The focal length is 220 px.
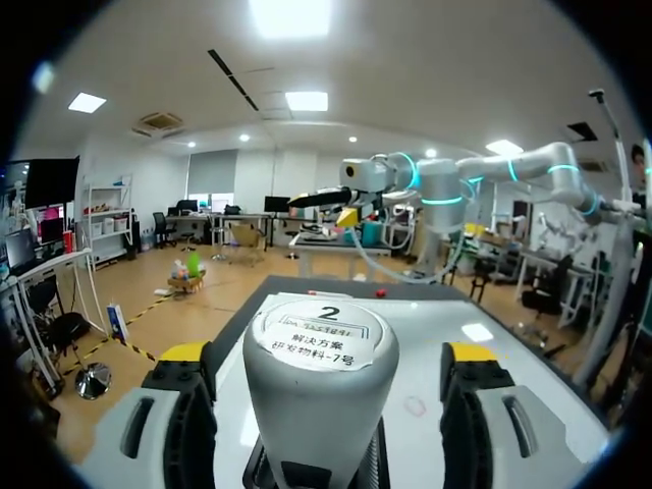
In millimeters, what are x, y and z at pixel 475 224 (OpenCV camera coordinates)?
(3230, -625, 4056)

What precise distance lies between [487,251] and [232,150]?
5625mm

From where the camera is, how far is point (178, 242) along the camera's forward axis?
454.2 cm

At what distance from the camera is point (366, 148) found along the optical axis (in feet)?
15.027

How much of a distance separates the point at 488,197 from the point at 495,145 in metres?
1.493

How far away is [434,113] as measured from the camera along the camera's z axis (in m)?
2.497

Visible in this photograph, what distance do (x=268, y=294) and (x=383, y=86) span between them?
2.793m

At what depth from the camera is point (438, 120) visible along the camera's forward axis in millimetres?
2683

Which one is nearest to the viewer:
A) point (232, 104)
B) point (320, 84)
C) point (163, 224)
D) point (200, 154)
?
point (320, 84)

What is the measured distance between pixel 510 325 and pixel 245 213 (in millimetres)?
5560

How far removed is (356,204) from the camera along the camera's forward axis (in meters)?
0.378

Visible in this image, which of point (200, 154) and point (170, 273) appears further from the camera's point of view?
point (200, 154)

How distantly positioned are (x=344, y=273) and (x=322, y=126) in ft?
8.781

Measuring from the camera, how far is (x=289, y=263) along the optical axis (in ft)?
12.481

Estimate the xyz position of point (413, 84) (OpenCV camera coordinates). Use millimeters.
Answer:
(984, -2034, 1875)

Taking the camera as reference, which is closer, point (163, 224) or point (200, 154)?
point (163, 224)

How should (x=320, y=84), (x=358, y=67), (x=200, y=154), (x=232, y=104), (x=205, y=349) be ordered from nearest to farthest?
1. (x=205, y=349)
2. (x=358, y=67)
3. (x=320, y=84)
4. (x=232, y=104)
5. (x=200, y=154)

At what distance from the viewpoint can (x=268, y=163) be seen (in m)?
4.783

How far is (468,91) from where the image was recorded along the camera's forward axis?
1.638 m

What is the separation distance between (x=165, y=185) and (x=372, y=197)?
5.716m

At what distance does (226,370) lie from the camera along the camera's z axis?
0.839ft

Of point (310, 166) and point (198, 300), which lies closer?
point (198, 300)

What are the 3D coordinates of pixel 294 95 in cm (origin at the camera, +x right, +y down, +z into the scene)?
(-50.9, -218.8, 239.2)
